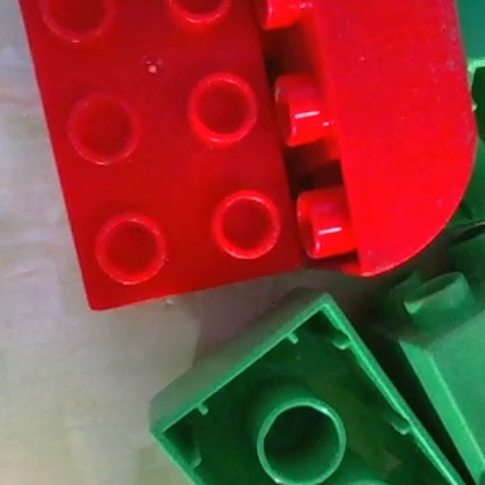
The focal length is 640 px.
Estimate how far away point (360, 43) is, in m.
0.08
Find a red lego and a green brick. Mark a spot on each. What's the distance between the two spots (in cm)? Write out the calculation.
Red lego: pixel (135, 0), depth ≈ 8.4 cm
Green brick: pixel (293, 433), depth ≈ 9.9 cm
Gap across the image ≈ 6.4 cm
Depth gap = 9.9 − 8.4 = 1.5 cm
Straight-line distance = √(gap across the image² + depth gap²) = √(6.4² + 1.5²) = 6.6 cm
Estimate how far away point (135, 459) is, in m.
0.11
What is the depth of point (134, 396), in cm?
11.0
